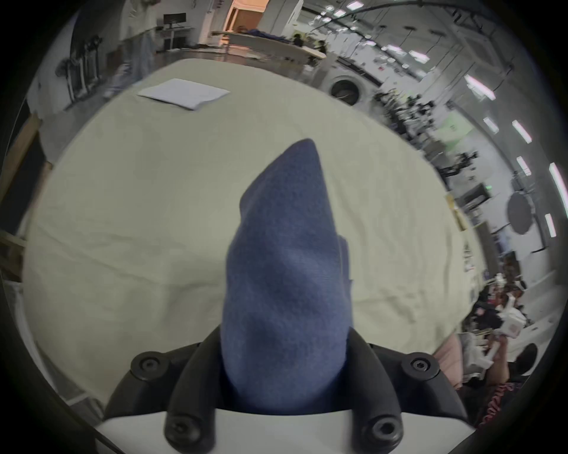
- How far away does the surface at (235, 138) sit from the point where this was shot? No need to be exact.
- 270 millimeters.
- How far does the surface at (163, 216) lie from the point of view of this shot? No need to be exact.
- 177 millimeters.
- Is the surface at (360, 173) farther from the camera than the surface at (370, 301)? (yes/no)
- Yes.
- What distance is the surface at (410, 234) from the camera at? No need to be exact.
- 348 millimeters.
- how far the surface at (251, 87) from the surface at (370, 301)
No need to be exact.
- 635 millimeters.
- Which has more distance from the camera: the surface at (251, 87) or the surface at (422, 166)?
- The surface at (422, 166).
